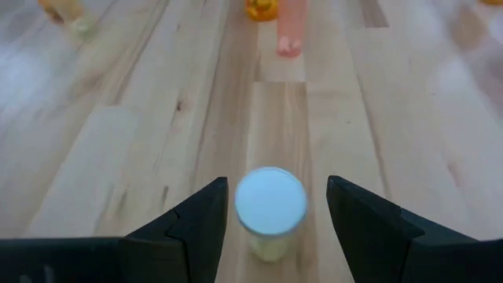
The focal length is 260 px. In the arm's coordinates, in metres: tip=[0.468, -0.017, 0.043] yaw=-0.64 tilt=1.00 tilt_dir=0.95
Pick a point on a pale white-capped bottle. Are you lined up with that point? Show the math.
Pale white-capped bottle: pixel (270, 206)
Where the gripper would land, going straight down: (277, 188)
Offset right in the image ≈ -0.003 m
Offset up in the image ≈ -0.014 m
Image right, in the arm's axes = (cos(yaw), sin(yaw)) = (cos(-0.64), sin(-0.64)) = (0.802, -0.597)
Image up, in the arm's axes = (-sin(yaw), cos(yaw)) = (0.597, 0.802)
Move = offset right × image right + offset up × image up = -0.003 × (0.802, -0.597) + (-0.014) × (0.597, 0.802) = (-0.011, -0.009) m
Target = tip + move = (0.468, -0.017) + (-0.011, -0.009) = (0.457, -0.026) m
Distance to move = √((-0.011)² + (-0.009)²) = 0.014 m
Lined up (within 0.02 m)? 0.014 < 0.02, so yes
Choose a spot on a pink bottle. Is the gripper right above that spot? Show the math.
Pink bottle: pixel (290, 31)
Where the gripper would land, going straight down: (277, 188)
Offset right in the image ≈ 0.021 m
Offset up in the image ≈ 0.156 m
Image right, in the arm's axes = (cos(yaw), sin(yaw)) = (cos(-0.64), sin(-0.64)) = (0.802, -0.597)
Image up, in the arm's axes = (-sin(yaw), cos(yaw)) = (0.597, 0.802)
Move = offset right × image right + offset up × image up = 0.021 × (0.802, -0.597) + 0.156 × (0.597, 0.802) = (0.110, 0.113) m
Target = tip + move = (0.468, -0.017) + (0.110, 0.113) = (0.578, 0.096) m
Distance to move = √(0.110² + 0.113²) = 0.158 m
Lined up (within 0.02 m)? 0.158 ≥ 0.02, so no
